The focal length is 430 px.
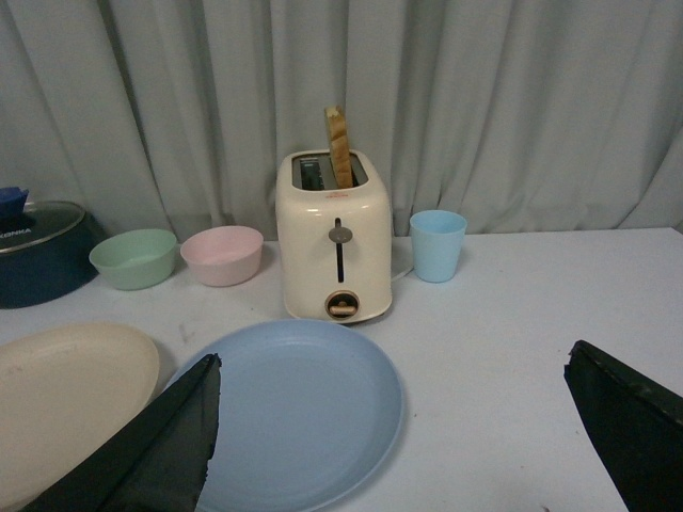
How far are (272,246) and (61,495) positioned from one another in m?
0.641

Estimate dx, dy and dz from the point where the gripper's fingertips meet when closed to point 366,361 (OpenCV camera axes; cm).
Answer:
(1.8, 8.3, 34.8)

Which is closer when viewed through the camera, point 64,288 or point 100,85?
point 100,85

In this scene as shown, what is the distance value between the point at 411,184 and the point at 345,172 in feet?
0.609

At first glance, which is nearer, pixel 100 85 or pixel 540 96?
pixel 100 85

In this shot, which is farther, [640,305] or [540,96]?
[540,96]

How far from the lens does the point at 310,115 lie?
58.6 centimetres

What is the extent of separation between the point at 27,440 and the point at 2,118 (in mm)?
442

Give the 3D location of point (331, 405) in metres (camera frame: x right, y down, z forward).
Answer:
(-0.010, 0.139, 0.408)

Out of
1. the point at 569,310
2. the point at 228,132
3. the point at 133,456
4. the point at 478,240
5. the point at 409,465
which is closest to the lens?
the point at 133,456

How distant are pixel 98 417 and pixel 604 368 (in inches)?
17.37

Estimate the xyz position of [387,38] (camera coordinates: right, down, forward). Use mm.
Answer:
(57, -275, 522)

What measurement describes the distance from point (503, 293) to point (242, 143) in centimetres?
41.4

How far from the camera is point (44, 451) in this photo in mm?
370

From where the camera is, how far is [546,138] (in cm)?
61.2

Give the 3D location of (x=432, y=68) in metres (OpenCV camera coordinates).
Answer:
(0.121, -0.257, 0.565)

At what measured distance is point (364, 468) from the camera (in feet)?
1.118

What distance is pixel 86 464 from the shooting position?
6.7 cm

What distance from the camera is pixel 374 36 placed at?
20.50 inches

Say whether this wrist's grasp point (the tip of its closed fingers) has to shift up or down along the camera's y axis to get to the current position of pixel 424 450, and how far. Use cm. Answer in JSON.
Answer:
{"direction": "down", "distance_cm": 14.3}

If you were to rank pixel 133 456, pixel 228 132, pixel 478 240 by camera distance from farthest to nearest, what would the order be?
pixel 478 240
pixel 228 132
pixel 133 456

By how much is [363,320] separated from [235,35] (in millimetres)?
385

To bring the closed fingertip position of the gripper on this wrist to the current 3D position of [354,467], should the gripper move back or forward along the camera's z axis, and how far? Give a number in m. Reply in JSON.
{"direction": "forward", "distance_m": 0.246}

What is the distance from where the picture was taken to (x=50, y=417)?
40.2 centimetres

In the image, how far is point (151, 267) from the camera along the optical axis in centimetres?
58.7

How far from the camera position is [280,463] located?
35.6 cm

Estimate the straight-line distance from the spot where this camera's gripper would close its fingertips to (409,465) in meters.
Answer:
0.300
